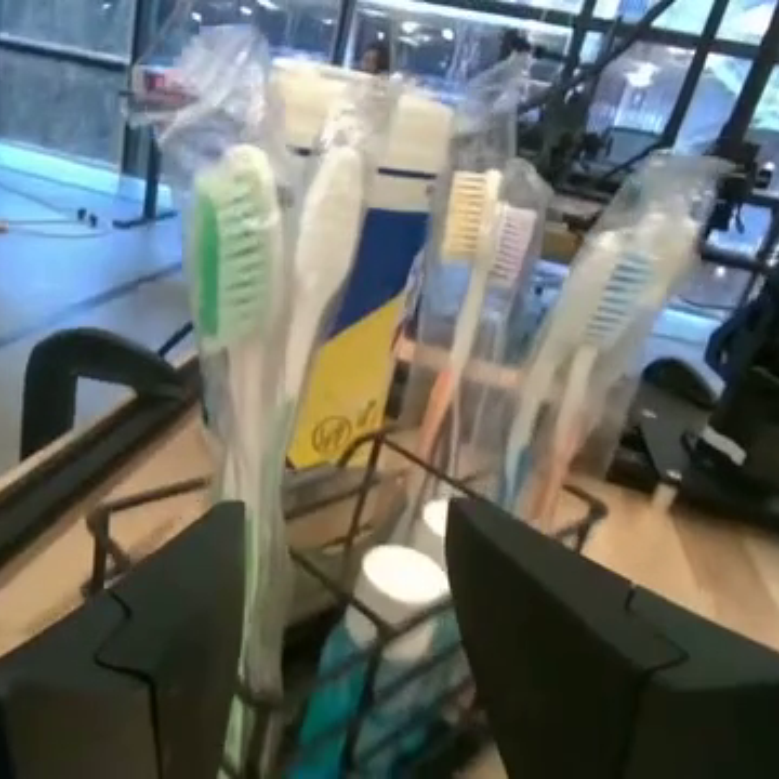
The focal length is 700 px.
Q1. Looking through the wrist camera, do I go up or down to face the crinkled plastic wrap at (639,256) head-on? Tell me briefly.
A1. Up, in the image.

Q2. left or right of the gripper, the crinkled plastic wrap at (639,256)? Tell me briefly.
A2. Hmm, right.

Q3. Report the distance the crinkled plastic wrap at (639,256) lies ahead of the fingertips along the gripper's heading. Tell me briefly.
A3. Roughly 6.8 cm.

